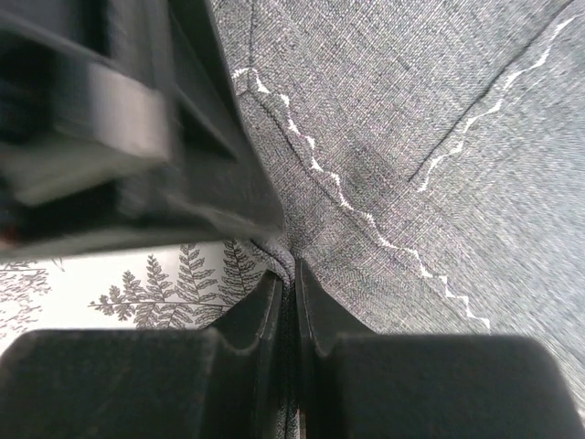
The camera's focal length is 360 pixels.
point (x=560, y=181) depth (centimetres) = 15
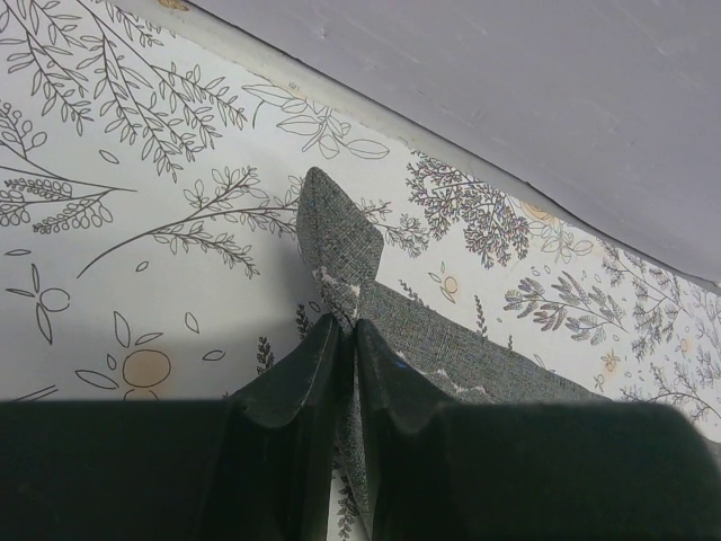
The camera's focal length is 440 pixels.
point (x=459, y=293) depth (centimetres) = 20
